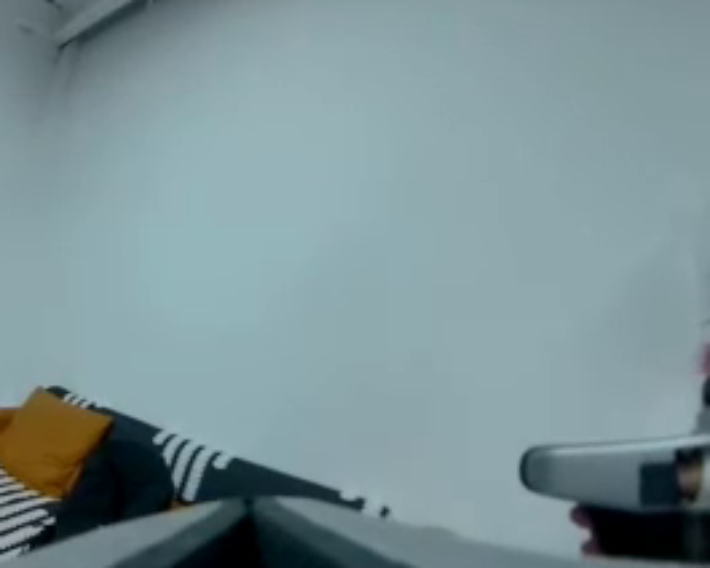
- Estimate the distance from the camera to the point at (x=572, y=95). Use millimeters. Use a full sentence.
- From the look of it, the point at (x=572, y=95) is 1029 millimeters from the camera.
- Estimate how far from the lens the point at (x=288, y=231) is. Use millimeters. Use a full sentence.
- The point at (x=288, y=231) sits 1203 millimeters from the camera.
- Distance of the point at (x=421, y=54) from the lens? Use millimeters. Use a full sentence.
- The point at (x=421, y=54) lies at roughly 1186 millimeters from the camera.
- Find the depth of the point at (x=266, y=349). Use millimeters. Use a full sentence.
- The camera sees the point at (x=266, y=349) at a depth of 1143 millimeters.
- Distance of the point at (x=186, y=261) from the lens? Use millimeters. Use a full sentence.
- From where the picture was taken, the point at (x=186, y=261) is about 1300 millimeters away.
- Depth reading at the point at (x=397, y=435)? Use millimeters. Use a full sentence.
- In camera coordinates, the point at (x=397, y=435) has a depth of 993 millimeters.
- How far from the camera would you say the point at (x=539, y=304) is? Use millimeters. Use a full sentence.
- The distance between the camera and the point at (x=539, y=304) comes out to 967 millimeters.
